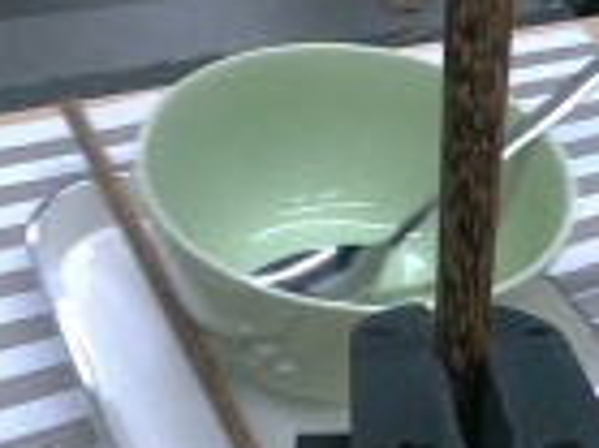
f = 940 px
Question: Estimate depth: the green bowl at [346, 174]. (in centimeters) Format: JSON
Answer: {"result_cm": 31.4}

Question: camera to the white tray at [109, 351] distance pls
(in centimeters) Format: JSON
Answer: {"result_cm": 28.5}

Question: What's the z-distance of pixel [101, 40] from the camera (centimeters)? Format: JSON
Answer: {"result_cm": 154.9}

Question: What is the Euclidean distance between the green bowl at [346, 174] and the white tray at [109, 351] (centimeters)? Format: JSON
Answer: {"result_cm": 9.6}

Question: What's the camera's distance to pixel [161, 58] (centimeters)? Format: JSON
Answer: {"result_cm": 152.7}

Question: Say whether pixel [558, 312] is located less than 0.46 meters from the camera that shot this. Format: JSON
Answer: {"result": true}

